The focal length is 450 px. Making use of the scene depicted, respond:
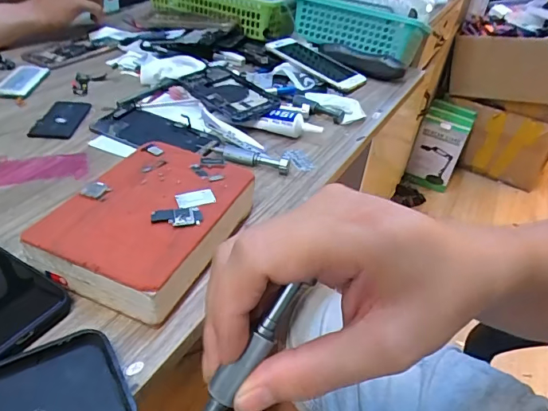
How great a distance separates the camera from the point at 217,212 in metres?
0.36

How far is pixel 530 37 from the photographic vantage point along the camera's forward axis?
1533 millimetres

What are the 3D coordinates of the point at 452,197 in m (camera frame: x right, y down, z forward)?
(0.693, -0.029, 1.739)

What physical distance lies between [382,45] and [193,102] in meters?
0.33

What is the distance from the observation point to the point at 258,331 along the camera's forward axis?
19.7 cm

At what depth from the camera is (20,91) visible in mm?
567

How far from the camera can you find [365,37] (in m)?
0.72

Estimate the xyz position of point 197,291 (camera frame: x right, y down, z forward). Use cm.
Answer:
(-5.8, 6.5, 33.9)

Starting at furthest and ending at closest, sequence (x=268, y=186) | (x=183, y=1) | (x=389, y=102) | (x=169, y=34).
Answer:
(x=183, y=1), (x=169, y=34), (x=389, y=102), (x=268, y=186)

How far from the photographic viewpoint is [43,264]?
326 mm

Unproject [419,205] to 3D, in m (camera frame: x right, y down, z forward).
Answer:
(0.538, 0.001, 1.659)

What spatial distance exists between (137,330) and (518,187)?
1890 mm

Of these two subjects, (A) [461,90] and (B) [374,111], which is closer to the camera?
(B) [374,111]

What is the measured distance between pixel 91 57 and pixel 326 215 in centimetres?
64.4

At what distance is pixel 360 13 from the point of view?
716 millimetres

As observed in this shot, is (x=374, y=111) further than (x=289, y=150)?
Yes

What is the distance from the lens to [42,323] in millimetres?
303

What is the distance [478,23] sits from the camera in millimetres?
1644

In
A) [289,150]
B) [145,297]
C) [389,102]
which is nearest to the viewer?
[145,297]

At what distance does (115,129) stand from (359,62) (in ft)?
1.30

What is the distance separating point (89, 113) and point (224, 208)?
0.29 m

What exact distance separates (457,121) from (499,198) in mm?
379
